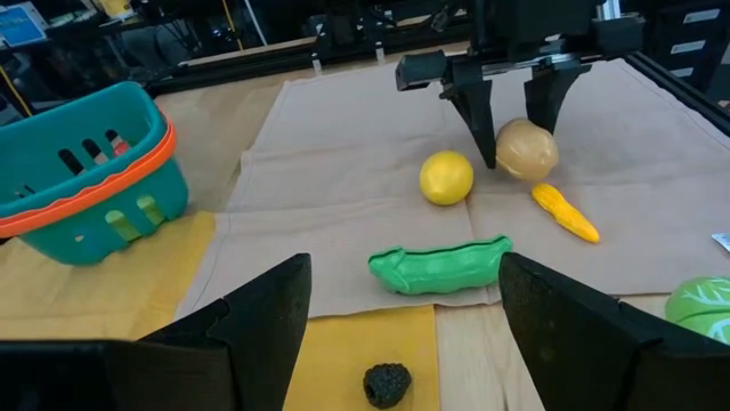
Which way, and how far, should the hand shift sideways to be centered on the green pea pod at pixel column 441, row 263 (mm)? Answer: right: 37
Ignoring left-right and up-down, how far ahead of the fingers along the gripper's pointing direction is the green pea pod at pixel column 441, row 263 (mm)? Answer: 116
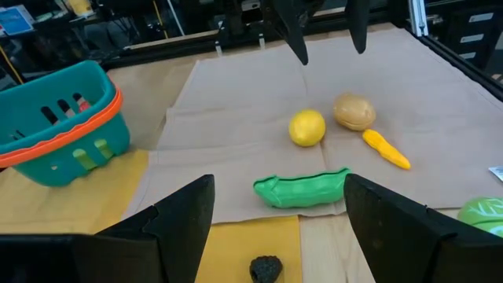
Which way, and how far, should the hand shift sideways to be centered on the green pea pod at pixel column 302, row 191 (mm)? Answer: right: 35
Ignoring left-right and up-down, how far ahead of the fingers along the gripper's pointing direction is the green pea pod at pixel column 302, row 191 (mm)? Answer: 112
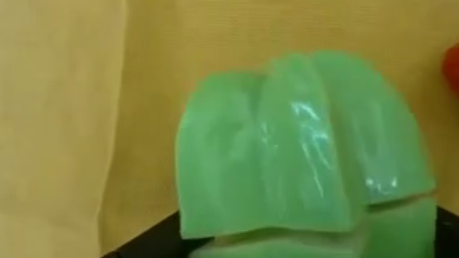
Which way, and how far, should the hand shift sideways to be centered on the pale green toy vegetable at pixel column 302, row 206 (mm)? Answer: left: 5
